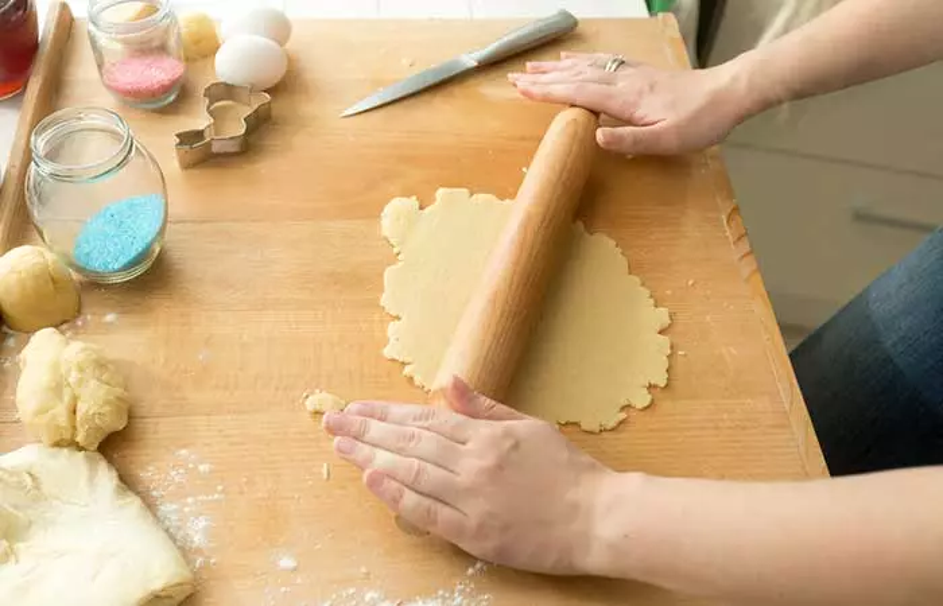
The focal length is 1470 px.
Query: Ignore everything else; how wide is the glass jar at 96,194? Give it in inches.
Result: Somewhere near 4.1 inches.
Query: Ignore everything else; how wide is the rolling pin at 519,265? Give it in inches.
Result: Somewhere near 2.0 inches.
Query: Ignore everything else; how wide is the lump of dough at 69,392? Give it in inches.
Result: Somewhere near 3.4 inches.
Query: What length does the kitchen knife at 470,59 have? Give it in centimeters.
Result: 23.0 centimeters, roughly.
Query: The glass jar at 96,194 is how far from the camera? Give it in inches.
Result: That's 43.9 inches.
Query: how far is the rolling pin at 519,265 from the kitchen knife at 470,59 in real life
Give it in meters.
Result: 0.279 meters
